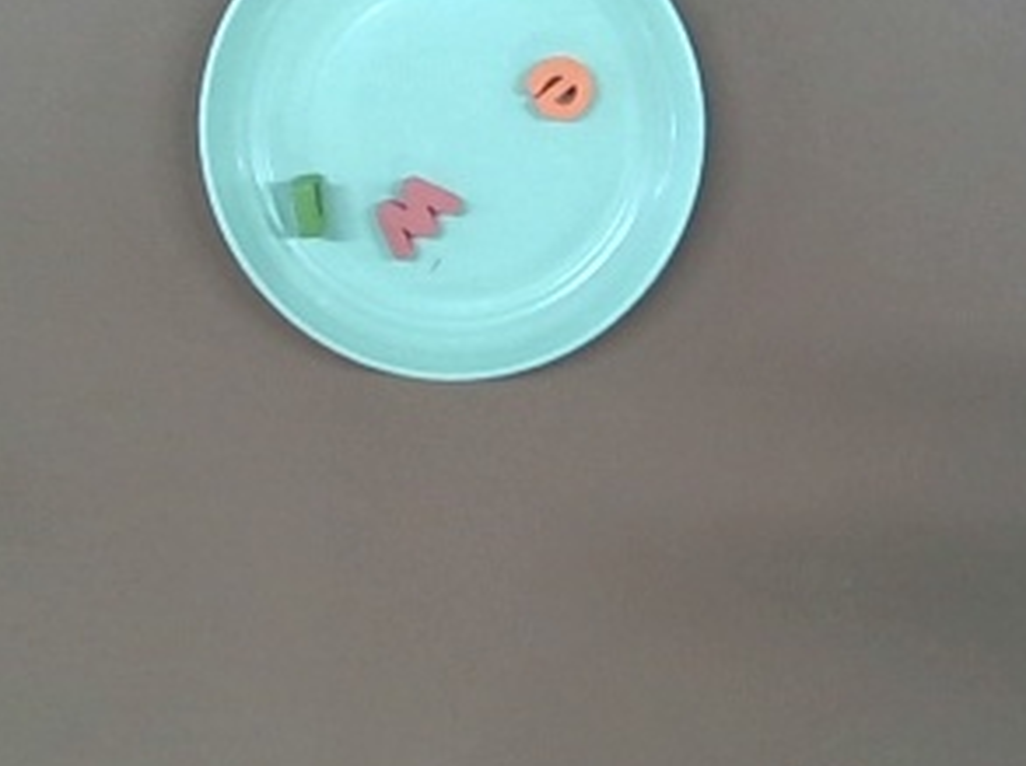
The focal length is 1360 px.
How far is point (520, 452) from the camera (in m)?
0.585
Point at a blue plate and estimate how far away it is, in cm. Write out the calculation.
Pixel: (379, 47)
Opposite edges: (201, 127), (702, 127)
Apparent size = 702 - 201 = 501 px
Actual size: about 19.7 cm
Depth = focal length * actual size / apparent size = 1360 * 19.7 / 501 = 53.5 cm
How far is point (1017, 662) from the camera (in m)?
0.600
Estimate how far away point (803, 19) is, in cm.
54.6
